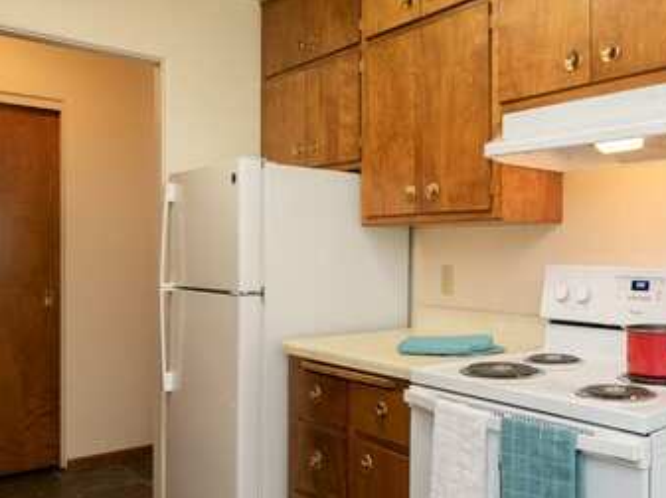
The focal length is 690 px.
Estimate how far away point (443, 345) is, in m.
2.391
